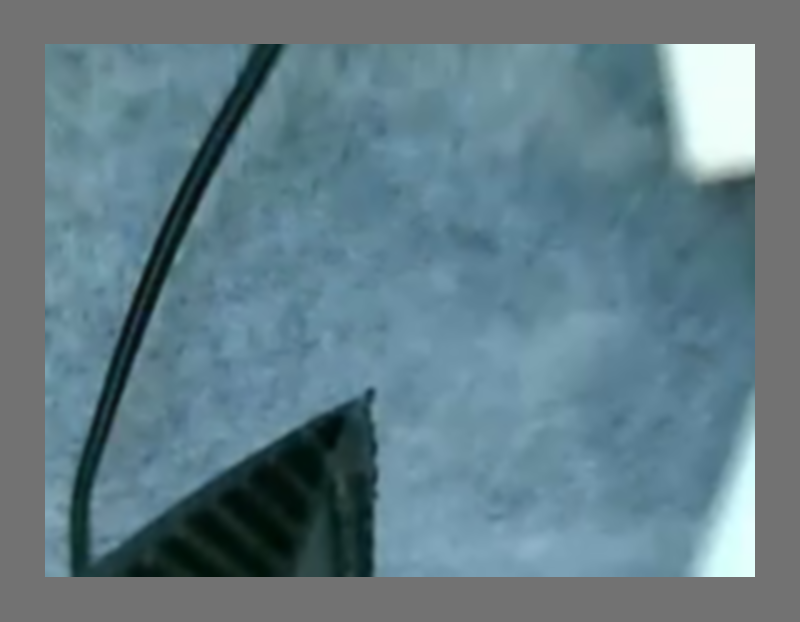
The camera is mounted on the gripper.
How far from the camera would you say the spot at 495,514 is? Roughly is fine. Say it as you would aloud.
Twenty-one centimetres
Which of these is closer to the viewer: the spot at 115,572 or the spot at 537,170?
The spot at 115,572
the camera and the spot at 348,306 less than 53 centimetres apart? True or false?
True
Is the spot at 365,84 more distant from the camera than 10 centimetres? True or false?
True
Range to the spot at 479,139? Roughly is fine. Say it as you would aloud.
Twenty-one centimetres
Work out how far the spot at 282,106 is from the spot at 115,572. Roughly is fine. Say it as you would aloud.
Fourteen centimetres
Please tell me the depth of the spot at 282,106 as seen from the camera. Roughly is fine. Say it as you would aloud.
Twenty-three centimetres
